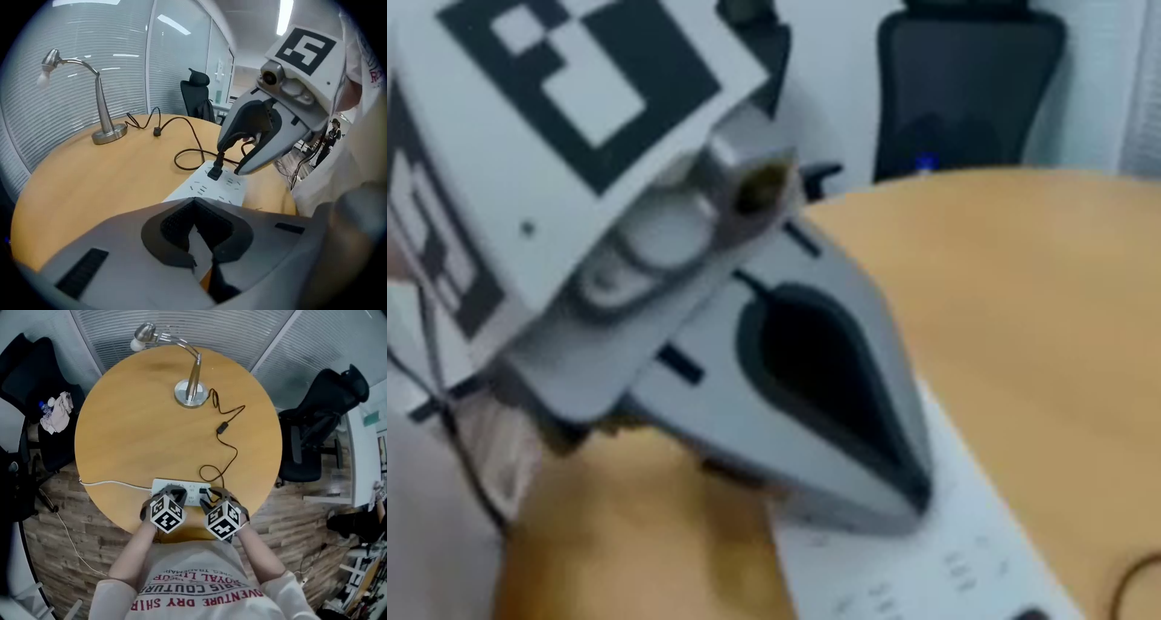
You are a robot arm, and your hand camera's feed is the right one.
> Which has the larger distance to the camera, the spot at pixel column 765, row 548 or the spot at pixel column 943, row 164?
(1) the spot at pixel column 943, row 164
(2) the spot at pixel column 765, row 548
1
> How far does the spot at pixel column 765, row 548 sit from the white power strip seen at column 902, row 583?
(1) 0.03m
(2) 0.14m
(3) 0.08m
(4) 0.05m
3
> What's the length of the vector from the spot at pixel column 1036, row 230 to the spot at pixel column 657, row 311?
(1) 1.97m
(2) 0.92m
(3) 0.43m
3
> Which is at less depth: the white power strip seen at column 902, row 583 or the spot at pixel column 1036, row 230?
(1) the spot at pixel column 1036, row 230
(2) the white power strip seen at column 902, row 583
2
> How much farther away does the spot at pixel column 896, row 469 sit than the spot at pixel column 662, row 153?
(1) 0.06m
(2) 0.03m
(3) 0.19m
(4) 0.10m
2
